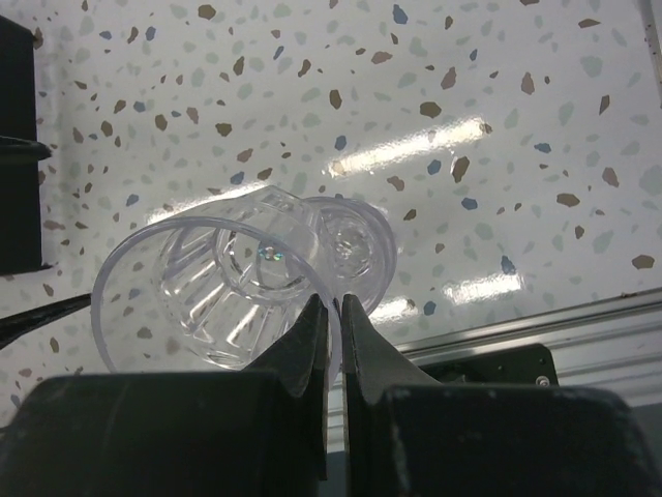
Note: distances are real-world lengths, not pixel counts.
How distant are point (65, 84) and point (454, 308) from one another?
51.8 centimetres

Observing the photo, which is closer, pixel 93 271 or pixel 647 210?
pixel 647 210

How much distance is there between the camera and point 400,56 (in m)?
0.410

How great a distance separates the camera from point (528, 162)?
398mm

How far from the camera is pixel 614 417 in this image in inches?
1.25

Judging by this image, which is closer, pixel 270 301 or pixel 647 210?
pixel 270 301

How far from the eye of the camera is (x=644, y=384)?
39.1 cm

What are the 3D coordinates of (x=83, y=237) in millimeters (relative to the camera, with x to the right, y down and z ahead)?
(-313, -21, 493)

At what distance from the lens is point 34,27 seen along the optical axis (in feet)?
1.573

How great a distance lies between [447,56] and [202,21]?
26.8 centimetres

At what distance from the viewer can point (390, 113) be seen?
0.417 meters

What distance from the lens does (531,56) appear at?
0.389 meters

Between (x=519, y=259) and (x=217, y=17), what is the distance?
411mm

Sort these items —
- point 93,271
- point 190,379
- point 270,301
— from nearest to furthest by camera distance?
point 190,379, point 270,301, point 93,271

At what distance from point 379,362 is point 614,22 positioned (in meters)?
0.450

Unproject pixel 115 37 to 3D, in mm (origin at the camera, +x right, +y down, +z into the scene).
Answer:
(-258, -249, 463)

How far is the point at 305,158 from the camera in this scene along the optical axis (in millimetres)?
436

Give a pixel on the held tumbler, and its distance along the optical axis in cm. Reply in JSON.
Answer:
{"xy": [207, 290], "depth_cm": 19.3}
